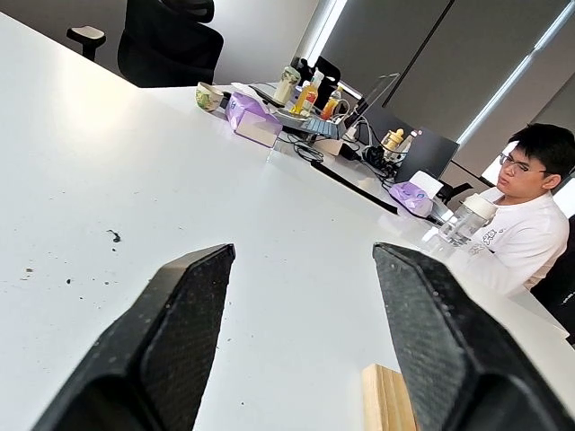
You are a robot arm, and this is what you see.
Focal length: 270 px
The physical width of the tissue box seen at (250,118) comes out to 7.6 cm.
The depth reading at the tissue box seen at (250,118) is 56.9 cm.
